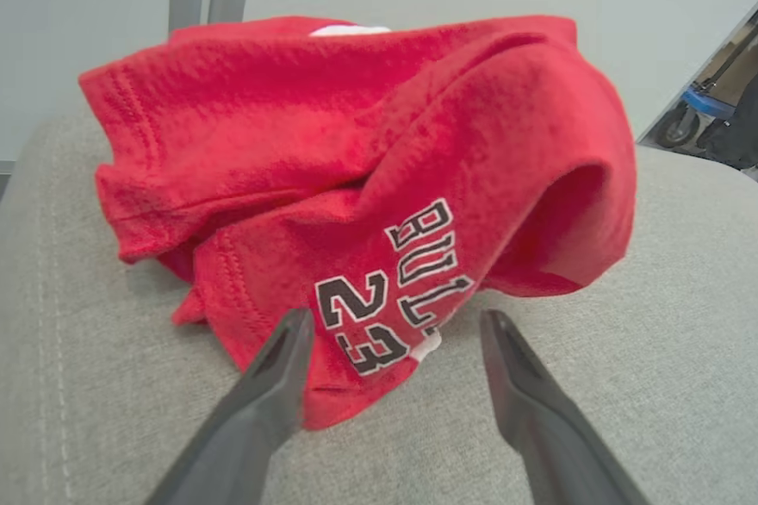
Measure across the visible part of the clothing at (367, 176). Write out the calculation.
Physical size ≈ 15.9 cm
Edge pixels: (168, 267), (597, 72)
Size in pixels = √((597 - 168)² + (267 - 72)²) = 471 px
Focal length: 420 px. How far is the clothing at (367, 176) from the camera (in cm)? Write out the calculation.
Distance from the camera = focal length · physical size / size in pixels = 420 · 15.9 / 471 = 14.2 cm
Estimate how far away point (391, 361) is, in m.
0.136
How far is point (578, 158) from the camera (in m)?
0.090
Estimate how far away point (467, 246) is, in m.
0.106
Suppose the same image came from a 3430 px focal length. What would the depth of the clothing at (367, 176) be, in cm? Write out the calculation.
Distance from the camera = focal length · physical size / size in pixels = 3430 · 15.9 / 471 = 115.8 cm
